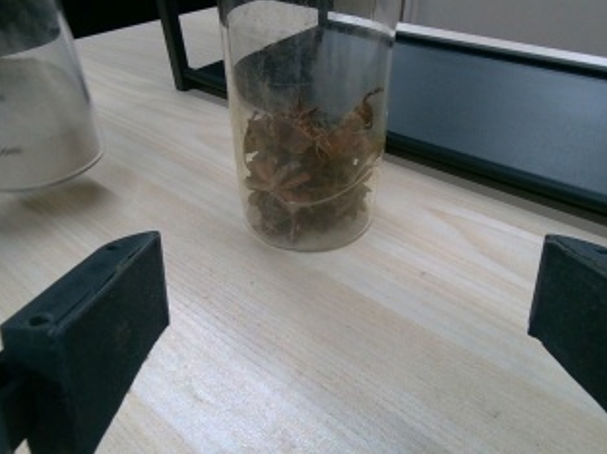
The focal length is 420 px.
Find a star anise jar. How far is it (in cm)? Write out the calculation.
Location: (309, 134)
Opposite edges: (231, 120), (386, 120)
Apparent size = 386 - 231 = 155 px
Physical size ~ 6.3 cm
Distance from the camera = focal length * physical size / apparent size = 420 * 6.3 / 155 = 17.1 cm
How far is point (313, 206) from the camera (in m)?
0.17
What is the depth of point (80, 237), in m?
0.20
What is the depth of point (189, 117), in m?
0.30
